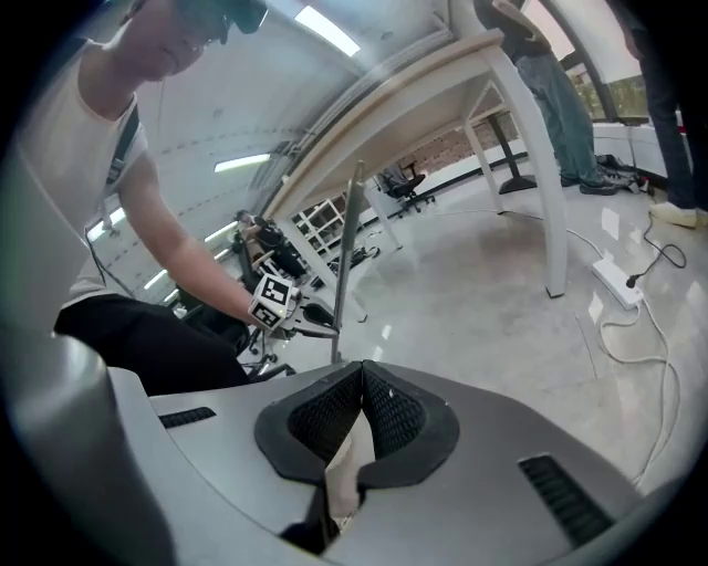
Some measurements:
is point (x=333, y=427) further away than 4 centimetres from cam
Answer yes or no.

Yes.

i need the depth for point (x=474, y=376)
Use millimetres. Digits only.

273

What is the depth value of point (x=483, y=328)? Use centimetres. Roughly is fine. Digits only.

34

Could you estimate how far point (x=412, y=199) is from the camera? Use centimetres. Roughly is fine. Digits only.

236

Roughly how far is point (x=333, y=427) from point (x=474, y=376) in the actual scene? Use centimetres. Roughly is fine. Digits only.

35

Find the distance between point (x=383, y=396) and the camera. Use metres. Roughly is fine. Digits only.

0.08

